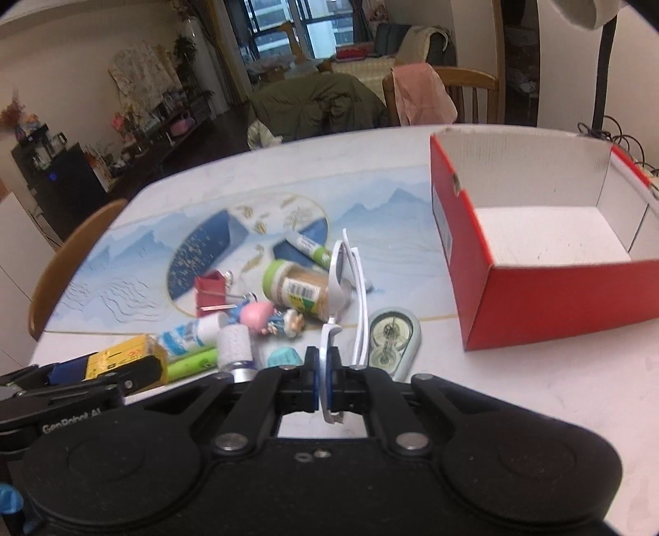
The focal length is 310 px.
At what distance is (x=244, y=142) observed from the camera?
283.5 cm

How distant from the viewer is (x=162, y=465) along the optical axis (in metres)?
0.04

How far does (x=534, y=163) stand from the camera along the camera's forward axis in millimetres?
297

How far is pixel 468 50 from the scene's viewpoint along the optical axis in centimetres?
139.0

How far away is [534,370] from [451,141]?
25.4 centimetres

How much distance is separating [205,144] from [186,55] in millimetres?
1672

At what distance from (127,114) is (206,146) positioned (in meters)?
1.05

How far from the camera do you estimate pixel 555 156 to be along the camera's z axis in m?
0.28

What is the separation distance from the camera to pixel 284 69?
2.87 m

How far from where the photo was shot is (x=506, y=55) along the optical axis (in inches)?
91.45

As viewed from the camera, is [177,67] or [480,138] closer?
[480,138]

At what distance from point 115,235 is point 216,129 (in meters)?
3.68

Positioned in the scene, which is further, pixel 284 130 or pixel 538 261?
pixel 284 130

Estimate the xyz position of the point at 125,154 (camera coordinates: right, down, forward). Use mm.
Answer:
(-2051, -1317, 2487)

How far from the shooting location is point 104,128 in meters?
2.22

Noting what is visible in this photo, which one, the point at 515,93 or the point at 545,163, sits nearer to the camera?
the point at 545,163

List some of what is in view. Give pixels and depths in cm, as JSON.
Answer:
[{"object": "red binder clip", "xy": [210, 289], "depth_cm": 30.8}, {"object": "silver-capped bottle", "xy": [235, 346], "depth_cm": 25.4}, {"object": "green-lidded jar", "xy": [297, 289], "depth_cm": 28.2}, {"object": "correction tape", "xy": [391, 338], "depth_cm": 25.8}, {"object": "white tube", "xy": [190, 334], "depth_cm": 28.9}, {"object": "marker", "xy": [309, 248], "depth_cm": 35.5}]

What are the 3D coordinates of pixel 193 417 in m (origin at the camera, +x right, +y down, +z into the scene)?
(-0.031, 0.033, 0.064)
